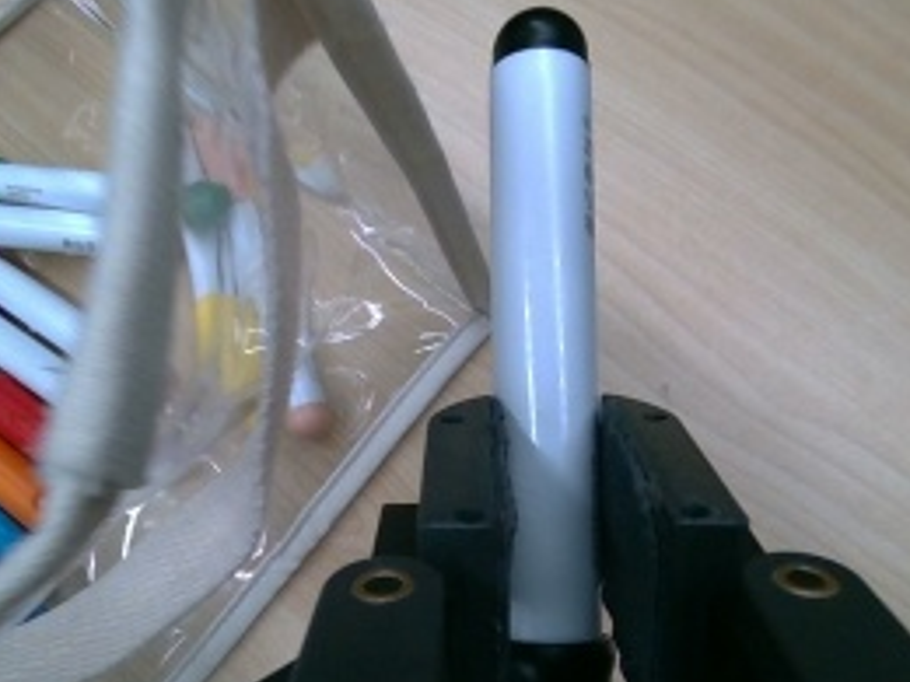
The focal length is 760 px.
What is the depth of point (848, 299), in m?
0.27
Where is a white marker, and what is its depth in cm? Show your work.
Position in the image: (540, 71)
Edge pixels: (495, 328), (593, 326)
Apparent span = √((593 - 495)² + (328 - 326)²) = 98 px
Physical span ≈ 1.5 cm
Depth = focal length · physical span / apparent span = 760 · 1.5 / 98 = 11.6 cm
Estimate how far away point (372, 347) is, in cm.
27.2
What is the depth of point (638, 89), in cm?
29.6
